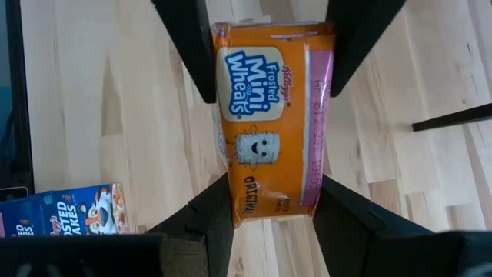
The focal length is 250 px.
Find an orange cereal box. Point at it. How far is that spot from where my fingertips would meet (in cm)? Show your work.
Where the fingertips would meet: pixel (275, 181), depth: about 10.9 cm
Orange cereal box: pixel (274, 58), depth: about 7.5 cm
Forward = object depth - fingertip depth = 7.5 - 10.9 = -3.4 cm
Right of the fingertips: about -0.4 cm
Down from the fingertips: about -4.3 cm
Straight-line distance = sqrt(forward^2 + right^2 + down^2) = sqrt((-3.4)^2 + (-0.4)^2 + (-4.3)^2) = 5.5 cm
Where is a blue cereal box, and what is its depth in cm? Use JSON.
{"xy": [78, 211], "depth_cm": 25.3}
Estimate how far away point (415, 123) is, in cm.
32.5
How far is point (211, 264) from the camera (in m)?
0.066
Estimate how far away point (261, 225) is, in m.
0.326
